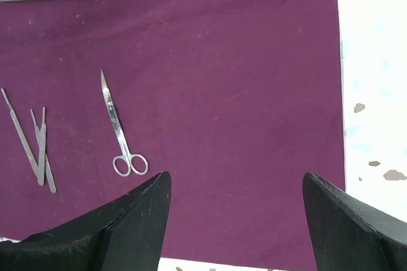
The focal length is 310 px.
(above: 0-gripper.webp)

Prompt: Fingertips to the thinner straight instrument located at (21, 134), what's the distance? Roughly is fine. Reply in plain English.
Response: 42 centimetres, roughly.

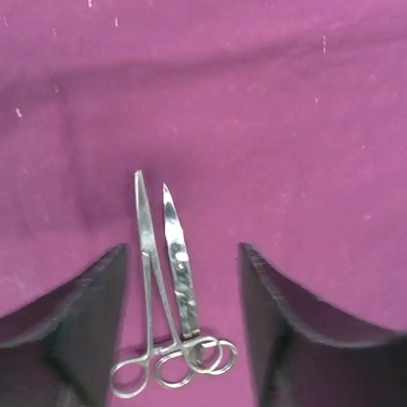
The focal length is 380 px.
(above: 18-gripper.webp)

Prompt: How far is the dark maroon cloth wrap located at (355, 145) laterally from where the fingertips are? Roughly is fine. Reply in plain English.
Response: Should be 10 centimetres right.

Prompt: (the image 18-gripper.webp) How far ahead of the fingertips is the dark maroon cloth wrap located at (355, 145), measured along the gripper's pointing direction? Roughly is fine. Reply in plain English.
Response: 9 centimetres forward.

